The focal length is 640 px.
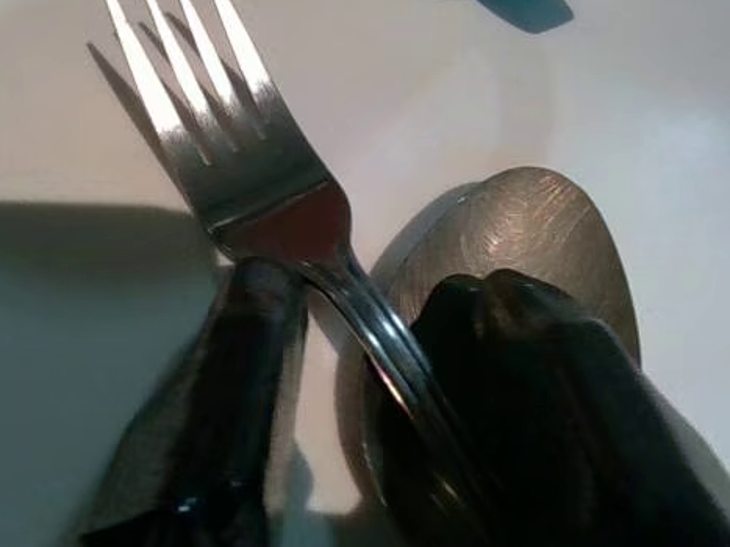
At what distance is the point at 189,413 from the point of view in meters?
0.065

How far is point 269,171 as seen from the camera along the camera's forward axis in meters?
0.128

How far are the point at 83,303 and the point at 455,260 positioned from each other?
0.231ft

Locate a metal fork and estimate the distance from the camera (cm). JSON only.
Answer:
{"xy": [210, 133], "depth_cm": 13.1}

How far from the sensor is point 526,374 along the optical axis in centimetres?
7.5

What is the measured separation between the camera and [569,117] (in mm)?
144

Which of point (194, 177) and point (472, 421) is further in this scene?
point (194, 177)

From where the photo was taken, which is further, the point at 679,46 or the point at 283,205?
the point at 679,46

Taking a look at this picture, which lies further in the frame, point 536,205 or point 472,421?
point 536,205

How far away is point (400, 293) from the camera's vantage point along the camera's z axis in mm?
119

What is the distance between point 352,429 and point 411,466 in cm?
1.1

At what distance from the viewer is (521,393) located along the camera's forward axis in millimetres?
76

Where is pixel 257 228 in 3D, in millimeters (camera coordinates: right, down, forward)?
(-21, -9, 121)

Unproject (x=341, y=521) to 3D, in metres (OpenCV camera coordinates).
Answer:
(-0.004, 0.038, 0.099)

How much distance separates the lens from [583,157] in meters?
0.138

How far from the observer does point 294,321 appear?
8.3 cm

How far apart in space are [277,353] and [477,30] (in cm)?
11.5

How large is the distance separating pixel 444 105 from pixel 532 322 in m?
0.077

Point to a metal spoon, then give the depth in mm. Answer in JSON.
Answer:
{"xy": [535, 228], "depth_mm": 131}
